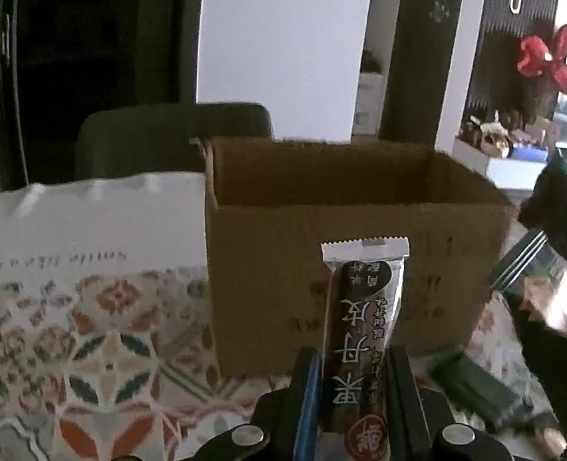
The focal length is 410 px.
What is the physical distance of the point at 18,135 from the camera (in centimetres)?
134.0

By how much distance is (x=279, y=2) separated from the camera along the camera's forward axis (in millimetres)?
1261

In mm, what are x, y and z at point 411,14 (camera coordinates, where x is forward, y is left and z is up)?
(3036, -1020, 1874)

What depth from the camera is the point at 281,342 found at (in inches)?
11.82

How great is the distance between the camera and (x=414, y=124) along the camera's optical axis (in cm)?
309.8

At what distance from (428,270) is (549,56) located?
2.783 metres

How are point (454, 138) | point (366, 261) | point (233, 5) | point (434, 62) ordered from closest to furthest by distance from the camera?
point (366, 261) < point (233, 5) < point (454, 138) < point (434, 62)

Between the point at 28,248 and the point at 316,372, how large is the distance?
1.666ft

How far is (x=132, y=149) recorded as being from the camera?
69.3 cm

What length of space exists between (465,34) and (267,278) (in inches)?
107.73

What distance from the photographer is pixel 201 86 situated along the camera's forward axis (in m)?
1.348

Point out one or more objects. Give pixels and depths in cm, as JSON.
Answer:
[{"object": "green packet", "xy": [536, 260], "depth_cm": 13.8}, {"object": "slim brown-and-white snack bar", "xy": [360, 335], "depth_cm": 12.3}, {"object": "open brown cardboard box", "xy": [357, 228], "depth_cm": 25.8}, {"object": "patterned tablecloth", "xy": [23, 366], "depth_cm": 30.5}]

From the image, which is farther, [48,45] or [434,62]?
[434,62]

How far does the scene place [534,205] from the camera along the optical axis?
2.398ft

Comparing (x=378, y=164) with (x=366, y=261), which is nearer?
(x=366, y=261)

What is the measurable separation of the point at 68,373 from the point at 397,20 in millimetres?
3729

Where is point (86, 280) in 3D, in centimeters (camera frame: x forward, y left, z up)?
(42.3, 22.5, -5.3)

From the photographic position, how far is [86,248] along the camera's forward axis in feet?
1.579
